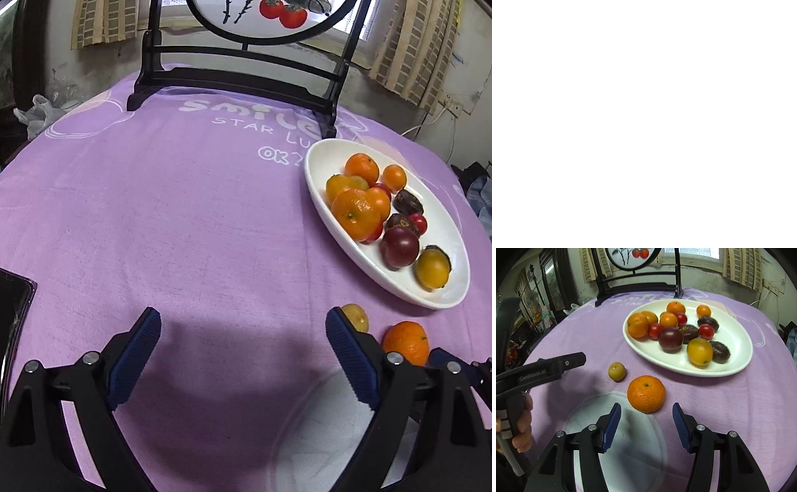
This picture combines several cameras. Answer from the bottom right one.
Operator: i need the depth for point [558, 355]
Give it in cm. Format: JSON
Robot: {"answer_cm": 23.7}
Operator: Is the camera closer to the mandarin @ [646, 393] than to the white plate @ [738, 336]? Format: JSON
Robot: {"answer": true}
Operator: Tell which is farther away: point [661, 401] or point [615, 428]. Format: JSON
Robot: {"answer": "point [661, 401]"}
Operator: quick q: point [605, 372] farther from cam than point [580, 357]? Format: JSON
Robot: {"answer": true}
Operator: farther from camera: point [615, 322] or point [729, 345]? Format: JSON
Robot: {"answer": "point [615, 322]"}
